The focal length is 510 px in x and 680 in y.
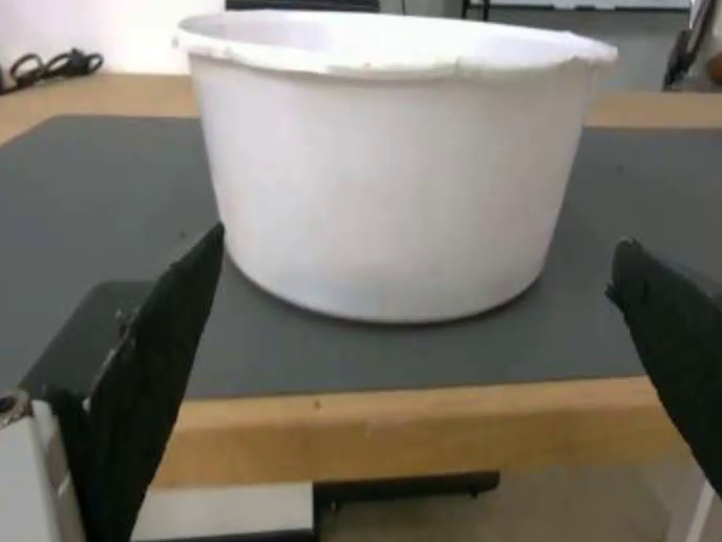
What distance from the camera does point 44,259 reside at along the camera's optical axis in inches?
11.40

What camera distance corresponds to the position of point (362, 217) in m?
0.23

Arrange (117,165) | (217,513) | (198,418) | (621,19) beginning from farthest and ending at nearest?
(621,19) → (217,513) → (117,165) → (198,418)

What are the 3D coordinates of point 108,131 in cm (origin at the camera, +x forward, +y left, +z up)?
(50.1, 24.6, 10.2)

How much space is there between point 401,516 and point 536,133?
1.09m

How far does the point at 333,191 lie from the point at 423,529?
3.527ft

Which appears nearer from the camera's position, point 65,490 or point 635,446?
point 65,490

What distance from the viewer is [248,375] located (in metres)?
0.22

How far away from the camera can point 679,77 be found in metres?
2.02

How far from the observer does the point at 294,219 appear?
0.761 ft

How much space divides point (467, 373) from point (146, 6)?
2.418 ft

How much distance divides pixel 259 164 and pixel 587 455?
0.17m

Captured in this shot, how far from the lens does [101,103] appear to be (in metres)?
0.61

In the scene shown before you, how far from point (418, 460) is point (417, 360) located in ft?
0.12

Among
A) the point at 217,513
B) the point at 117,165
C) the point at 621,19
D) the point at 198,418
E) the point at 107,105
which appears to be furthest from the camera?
the point at 621,19

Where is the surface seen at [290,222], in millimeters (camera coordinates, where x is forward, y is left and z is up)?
(233, 32, 17)

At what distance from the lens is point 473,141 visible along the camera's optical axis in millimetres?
216

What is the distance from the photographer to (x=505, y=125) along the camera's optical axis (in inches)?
8.51

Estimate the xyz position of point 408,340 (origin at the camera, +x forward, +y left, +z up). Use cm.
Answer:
(24.5, -2.3, -2.5)

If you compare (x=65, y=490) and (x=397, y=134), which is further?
(x=397, y=134)

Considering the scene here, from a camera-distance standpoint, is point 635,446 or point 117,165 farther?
point 117,165

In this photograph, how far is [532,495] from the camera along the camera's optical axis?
1.25 m

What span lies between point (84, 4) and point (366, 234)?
0.73 meters
